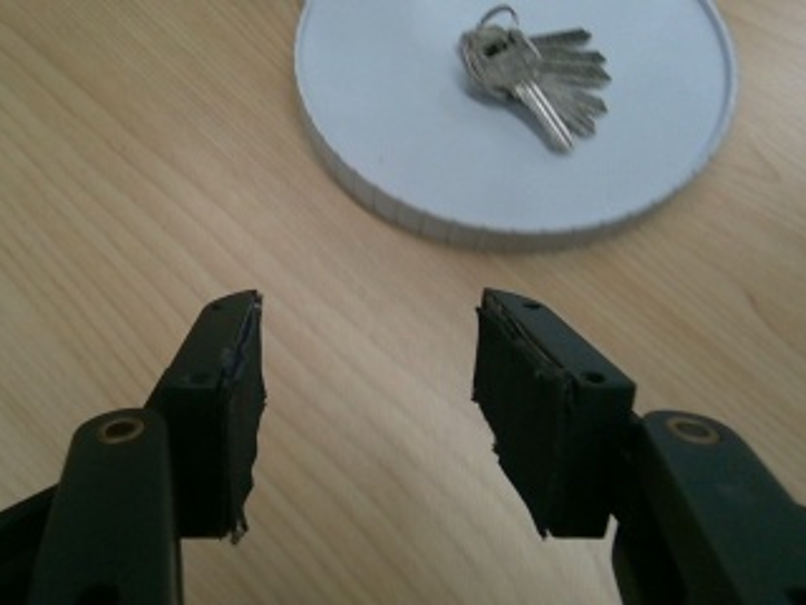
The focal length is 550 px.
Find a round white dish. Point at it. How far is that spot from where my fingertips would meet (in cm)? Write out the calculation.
Where the fingertips would meet: pixel (367, 334), depth ≈ 11.2 cm
Round white dish: pixel (384, 114), depth ≈ 20.9 cm
Forward = object depth - fingertip depth = 20.9 - 11.2 = 9.7 cm
Right of the fingertips ≈ 1.4 cm
Down from the fingertips ≈ -7.8 cm
Distance = √(forward² + right² + down²) = √(9.7² + 1.4² + (-7.8)²) = 12.5 cm
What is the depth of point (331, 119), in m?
0.208
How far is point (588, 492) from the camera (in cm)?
7.4
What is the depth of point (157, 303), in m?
0.198
